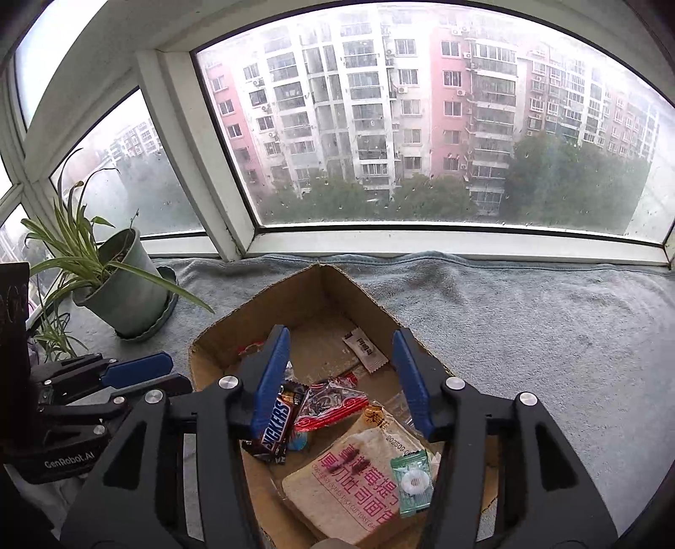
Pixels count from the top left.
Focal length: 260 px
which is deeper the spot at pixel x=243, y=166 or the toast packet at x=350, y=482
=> spot at pixel x=243, y=166
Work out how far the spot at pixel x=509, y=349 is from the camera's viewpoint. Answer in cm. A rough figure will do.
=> 22
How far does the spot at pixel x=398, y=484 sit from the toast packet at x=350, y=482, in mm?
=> 34
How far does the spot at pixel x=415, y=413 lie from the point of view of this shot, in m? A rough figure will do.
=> 0.08
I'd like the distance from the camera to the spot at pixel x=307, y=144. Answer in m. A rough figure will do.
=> 0.28
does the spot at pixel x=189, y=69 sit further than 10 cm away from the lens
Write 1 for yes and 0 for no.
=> 1
